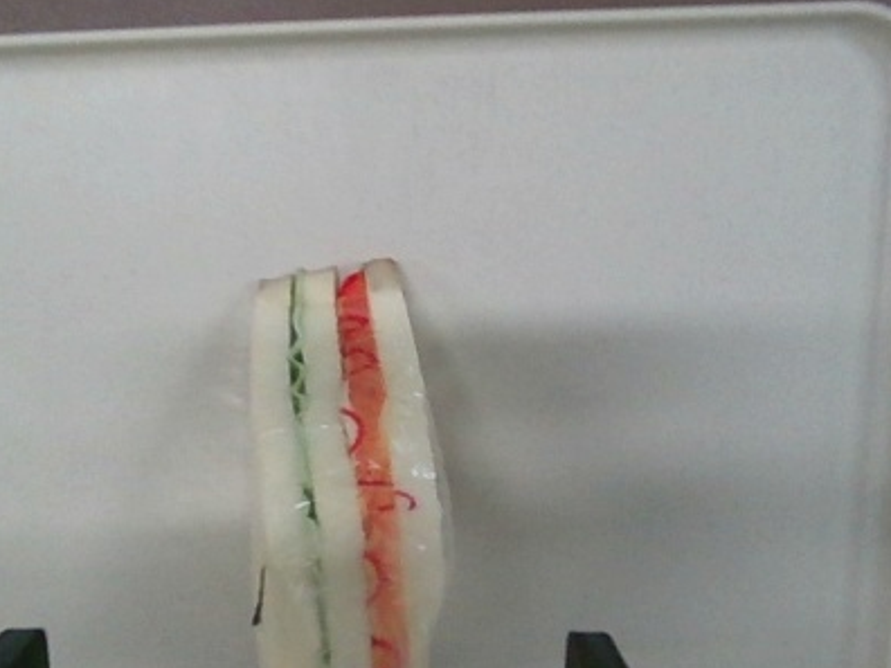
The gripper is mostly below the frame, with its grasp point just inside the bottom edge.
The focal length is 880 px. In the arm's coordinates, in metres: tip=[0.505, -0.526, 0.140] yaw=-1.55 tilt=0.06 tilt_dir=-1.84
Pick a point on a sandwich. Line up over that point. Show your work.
Sandwich: pixel (340, 534)
Where the gripper would land: (318, 519)
Error right in the image: about 0.006 m
Error up in the image: about -0.004 m
Image right, in the arm's axes = (cos(yaw), sin(yaw)) = (cos(-1.55), sin(-1.55)) = (0.021, -1.000)
Image up, in the arm's axes = (-sin(yaw), cos(yaw)) = (1.000, 0.021)
Move = error right * image right + error up * image up = 0.006 * (0.021, -1.000) + (-0.004) * (1.000, 0.021) = (-0.004, -0.006) m
Target = tip + move = (0.505, -0.526) + (-0.004, -0.006) = (0.501, -0.532) m
Distance to move = sqrt((-0.004)^2 + (-0.006)^2) = 0.007 m
Lined up before the move (within 0.02 m)? 0.007 < 0.02, so yes
